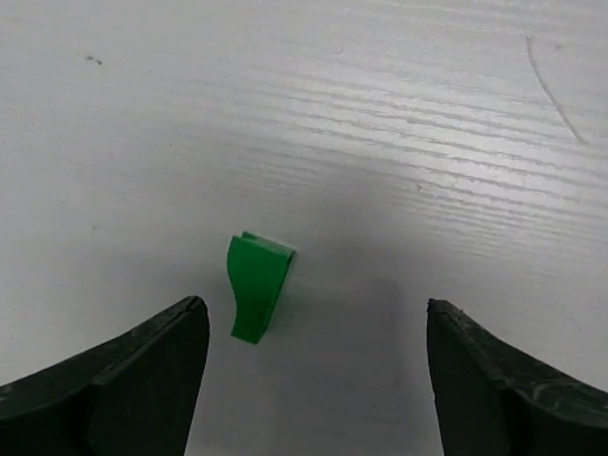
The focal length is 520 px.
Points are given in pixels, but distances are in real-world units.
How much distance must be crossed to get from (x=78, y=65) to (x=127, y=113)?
0.076 ft

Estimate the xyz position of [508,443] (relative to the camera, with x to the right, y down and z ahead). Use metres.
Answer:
(0.030, 0.032, 0.074)

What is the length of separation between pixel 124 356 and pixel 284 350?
0.297 feet

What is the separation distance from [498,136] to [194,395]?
4.82 inches

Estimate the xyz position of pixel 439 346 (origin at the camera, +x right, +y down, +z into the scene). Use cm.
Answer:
(3.3, 2.9, 12.5)

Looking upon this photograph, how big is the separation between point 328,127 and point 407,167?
0.03 meters

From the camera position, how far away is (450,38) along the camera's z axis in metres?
0.17

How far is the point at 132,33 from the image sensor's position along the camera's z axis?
180 millimetres

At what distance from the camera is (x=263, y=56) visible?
175 mm

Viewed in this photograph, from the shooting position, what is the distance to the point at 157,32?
179 millimetres

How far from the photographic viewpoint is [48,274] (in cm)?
19.2

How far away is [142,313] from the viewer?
189 mm

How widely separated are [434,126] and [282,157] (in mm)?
51

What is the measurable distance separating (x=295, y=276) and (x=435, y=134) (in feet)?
0.22

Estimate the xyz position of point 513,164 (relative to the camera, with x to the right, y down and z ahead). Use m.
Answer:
(0.069, -0.021, 0.168)

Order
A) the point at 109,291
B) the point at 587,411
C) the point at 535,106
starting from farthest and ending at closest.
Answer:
the point at 109,291, the point at 535,106, the point at 587,411

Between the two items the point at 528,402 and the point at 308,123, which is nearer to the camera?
the point at 528,402

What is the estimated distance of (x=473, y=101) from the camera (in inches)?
6.59

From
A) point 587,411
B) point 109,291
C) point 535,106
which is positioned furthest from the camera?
point 109,291

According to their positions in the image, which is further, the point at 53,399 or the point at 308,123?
the point at 308,123

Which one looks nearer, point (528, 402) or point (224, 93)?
point (528, 402)

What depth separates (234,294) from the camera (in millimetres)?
172

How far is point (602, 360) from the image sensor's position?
0.17 m
